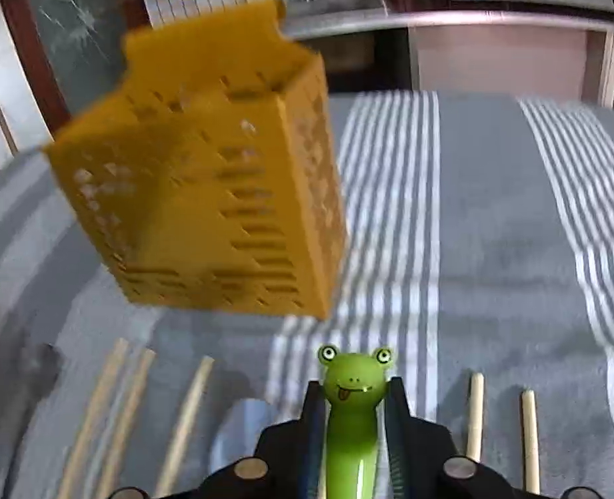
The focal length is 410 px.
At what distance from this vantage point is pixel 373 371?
4.62 inches

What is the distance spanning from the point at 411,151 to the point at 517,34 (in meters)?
0.851

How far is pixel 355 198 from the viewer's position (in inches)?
12.29

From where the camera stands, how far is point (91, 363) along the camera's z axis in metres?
0.243

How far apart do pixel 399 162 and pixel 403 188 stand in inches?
1.47

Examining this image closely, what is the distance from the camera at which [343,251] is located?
26.5 cm

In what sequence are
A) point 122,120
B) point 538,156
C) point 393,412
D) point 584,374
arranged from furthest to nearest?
point 538,156, point 122,120, point 584,374, point 393,412

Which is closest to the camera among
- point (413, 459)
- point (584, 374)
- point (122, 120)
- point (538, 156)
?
point (413, 459)

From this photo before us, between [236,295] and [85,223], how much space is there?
0.108 meters

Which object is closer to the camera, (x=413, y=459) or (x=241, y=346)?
(x=413, y=459)

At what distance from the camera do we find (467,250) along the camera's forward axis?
0.248 m

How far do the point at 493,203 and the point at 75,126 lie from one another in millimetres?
290

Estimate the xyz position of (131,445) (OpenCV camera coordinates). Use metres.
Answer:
(-0.100, 0.105, 0.194)

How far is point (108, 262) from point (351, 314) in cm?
16.3

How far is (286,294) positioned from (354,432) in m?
0.122

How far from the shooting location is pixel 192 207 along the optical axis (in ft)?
0.660

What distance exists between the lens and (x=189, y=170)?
0.186 metres

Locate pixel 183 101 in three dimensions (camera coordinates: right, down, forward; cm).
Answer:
(-8.0, -9.6, 24.5)

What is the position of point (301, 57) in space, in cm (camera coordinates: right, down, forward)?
(-0.5, -10.7, 21.1)

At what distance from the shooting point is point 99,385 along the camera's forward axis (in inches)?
8.88

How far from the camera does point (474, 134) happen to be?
35.0 centimetres

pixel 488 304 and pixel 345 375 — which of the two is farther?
pixel 488 304

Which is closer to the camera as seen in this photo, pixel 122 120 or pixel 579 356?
pixel 579 356
